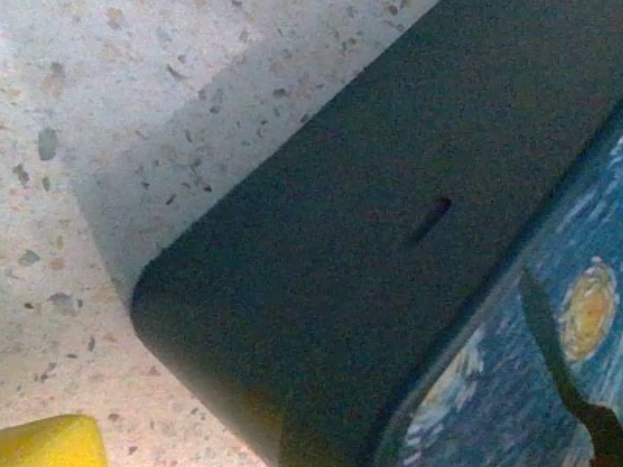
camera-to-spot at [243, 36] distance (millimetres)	124
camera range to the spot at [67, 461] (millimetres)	87
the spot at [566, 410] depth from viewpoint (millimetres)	77
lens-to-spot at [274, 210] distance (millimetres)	109
